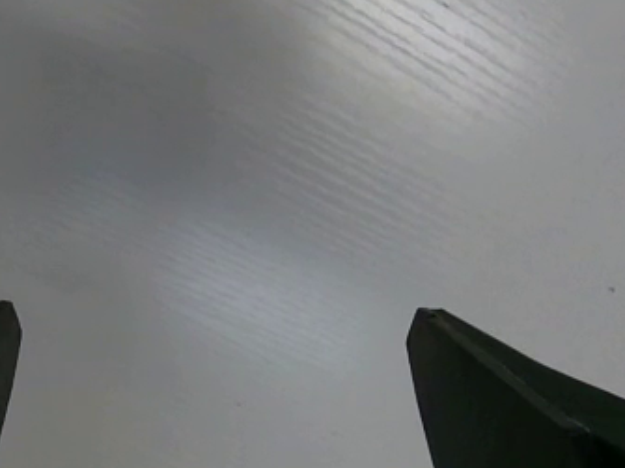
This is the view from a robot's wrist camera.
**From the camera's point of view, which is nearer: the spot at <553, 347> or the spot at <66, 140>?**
The spot at <66, 140>

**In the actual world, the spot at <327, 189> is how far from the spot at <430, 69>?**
About 0.055 m

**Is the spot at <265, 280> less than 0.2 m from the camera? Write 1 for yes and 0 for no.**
0

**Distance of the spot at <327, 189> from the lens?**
About 0.273 m

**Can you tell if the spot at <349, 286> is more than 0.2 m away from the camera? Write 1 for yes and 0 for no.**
1

